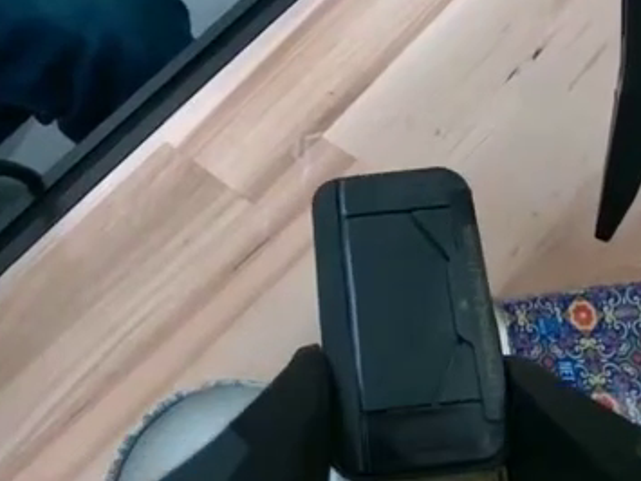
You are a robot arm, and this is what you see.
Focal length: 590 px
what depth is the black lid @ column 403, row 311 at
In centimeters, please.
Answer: 10.1
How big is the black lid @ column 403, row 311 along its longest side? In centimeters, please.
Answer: 5.5
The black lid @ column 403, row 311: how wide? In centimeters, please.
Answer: 3.0
